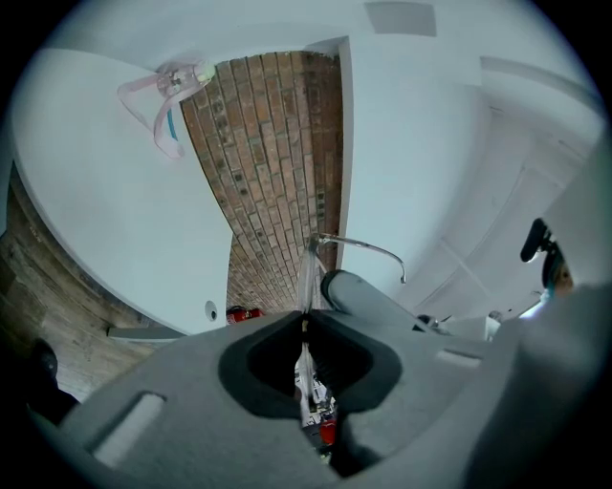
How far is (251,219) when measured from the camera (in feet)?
2.634

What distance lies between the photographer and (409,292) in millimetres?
2120

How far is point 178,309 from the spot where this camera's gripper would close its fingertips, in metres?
0.373

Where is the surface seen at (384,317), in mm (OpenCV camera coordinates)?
(43, 41, 68)

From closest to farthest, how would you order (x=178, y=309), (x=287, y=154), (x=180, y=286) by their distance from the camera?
(x=178, y=309), (x=180, y=286), (x=287, y=154)

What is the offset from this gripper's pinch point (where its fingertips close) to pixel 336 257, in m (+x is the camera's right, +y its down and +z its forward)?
(0.283, 0.082, 1.251)

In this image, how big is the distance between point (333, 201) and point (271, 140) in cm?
51.6

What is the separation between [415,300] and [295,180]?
2.633 meters

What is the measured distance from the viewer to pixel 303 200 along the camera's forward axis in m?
0.829

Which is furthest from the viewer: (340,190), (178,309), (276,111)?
(340,190)

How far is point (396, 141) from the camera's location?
1.806 ft

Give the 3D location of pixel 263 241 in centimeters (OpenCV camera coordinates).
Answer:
(-28.5, -1.5, 94.8)

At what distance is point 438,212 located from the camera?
3.598ft

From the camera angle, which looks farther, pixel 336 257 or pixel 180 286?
pixel 336 257

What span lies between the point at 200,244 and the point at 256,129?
1.735ft

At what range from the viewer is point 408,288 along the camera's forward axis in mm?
2162

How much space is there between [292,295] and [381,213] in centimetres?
128.2

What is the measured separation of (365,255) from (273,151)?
1040mm

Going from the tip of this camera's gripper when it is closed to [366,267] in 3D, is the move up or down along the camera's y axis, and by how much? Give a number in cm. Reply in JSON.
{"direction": "down", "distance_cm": 19.0}

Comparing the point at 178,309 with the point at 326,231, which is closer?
the point at 178,309

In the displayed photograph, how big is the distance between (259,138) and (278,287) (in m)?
1.284

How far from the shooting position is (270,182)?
696 millimetres

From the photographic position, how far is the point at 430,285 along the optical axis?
1.774 meters

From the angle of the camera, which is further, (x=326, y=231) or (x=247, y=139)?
(x=326, y=231)

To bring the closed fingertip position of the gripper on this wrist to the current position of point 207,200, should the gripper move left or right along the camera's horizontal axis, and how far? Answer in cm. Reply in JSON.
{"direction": "left", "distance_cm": 45.0}

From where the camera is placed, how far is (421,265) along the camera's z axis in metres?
1.965

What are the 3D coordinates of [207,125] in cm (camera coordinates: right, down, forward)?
(-40.7, -49.1, 43.0)
